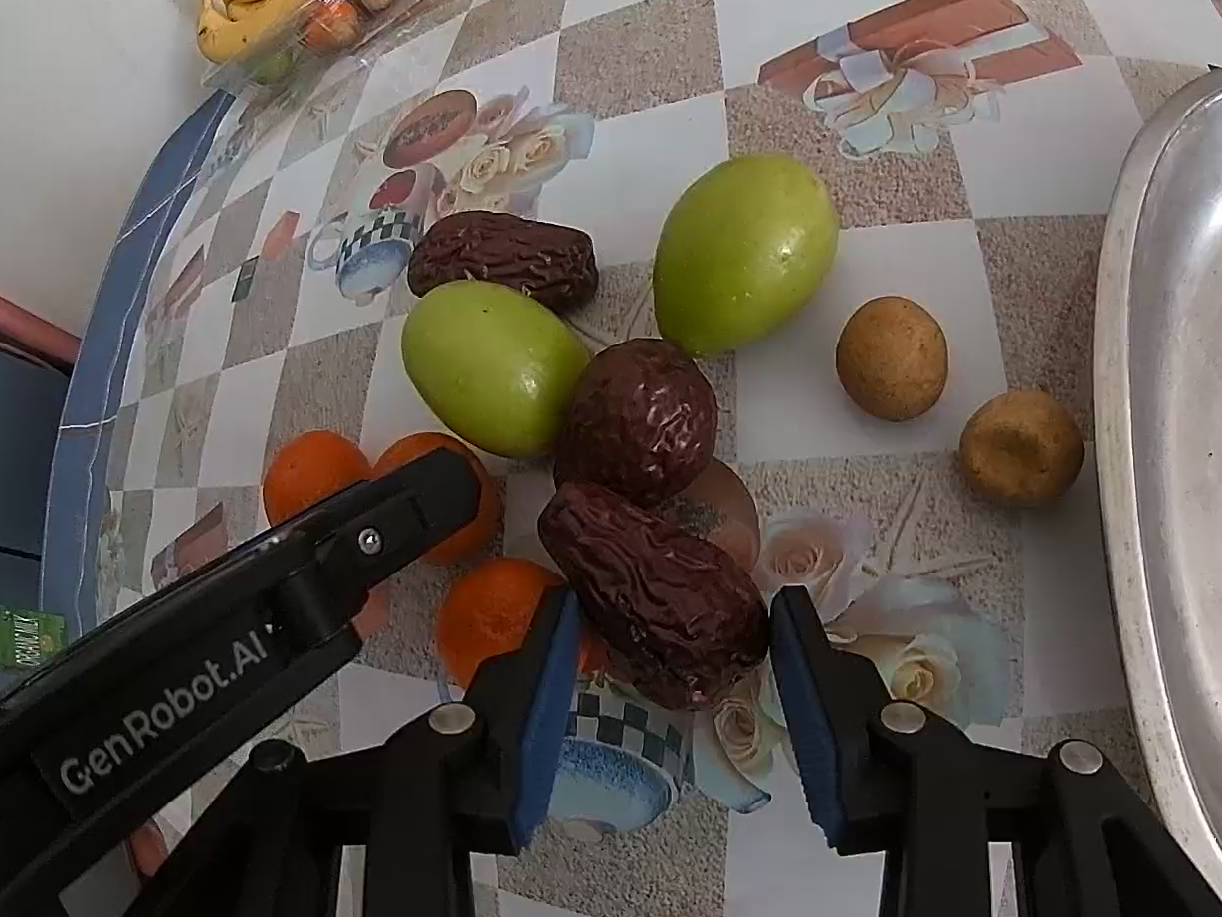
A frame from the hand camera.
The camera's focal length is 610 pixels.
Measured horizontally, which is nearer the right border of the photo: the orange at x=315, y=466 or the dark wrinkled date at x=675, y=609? the dark wrinkled date
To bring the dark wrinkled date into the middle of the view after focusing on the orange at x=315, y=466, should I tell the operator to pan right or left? right
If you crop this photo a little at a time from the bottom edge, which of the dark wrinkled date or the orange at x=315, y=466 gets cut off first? the dark wrinkled date
